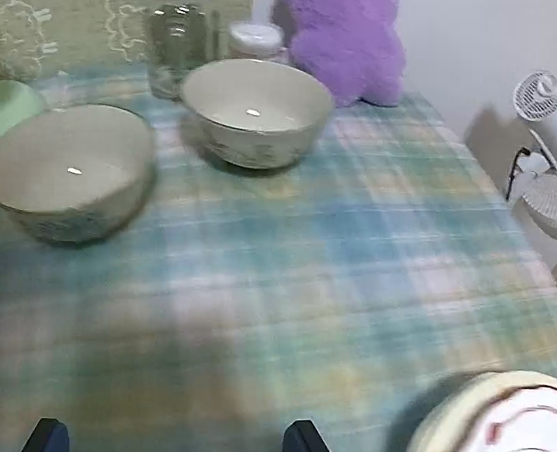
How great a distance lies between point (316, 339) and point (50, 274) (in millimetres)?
193

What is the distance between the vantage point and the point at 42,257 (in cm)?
29.2

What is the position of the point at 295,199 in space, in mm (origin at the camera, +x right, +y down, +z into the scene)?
(15, -22, 369)

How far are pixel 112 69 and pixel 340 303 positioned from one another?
40.2cm

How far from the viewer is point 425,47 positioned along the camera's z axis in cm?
61.5

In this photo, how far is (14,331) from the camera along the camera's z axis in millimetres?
247

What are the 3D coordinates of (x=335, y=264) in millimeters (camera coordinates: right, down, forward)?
(43, 28, 327)

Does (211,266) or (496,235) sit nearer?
(211,266)

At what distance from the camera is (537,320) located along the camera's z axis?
1.074ft

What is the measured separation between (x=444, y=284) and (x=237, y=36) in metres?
0.313

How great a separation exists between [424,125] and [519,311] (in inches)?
9.79

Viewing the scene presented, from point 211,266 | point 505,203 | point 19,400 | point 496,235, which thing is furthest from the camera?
point 505,203

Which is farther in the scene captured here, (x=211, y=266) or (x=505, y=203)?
(x=505, y=203)

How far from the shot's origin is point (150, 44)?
40.7 centimetres

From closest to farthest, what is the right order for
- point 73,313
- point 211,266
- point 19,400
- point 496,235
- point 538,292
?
point 19,400, point 73,313, point 211,266, point 538,292, point 496,235

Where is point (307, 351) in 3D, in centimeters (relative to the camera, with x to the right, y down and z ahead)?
(2.0, 8.0, 27.3)

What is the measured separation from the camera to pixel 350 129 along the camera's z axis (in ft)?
1.500

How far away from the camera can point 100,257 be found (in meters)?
0.298

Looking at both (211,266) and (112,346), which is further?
(211,266)

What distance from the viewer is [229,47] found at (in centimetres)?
44.6

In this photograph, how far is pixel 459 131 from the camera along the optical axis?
0.762 meters

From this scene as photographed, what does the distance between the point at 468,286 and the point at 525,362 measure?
0.078m

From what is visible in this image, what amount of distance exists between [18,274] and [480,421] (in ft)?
1.057
